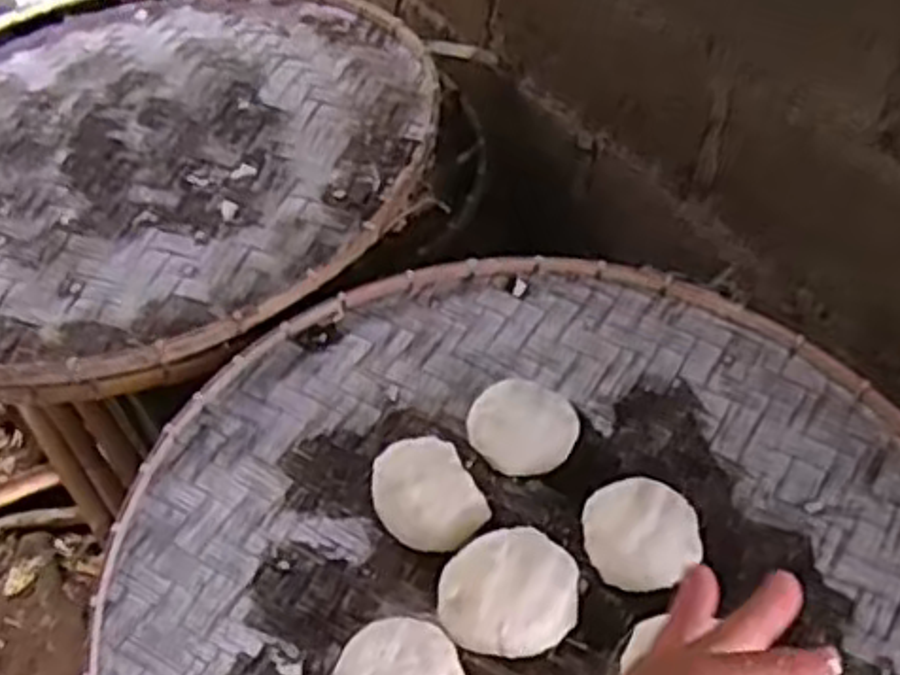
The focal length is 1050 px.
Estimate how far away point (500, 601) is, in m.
0.807
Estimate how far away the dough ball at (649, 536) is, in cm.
84.7
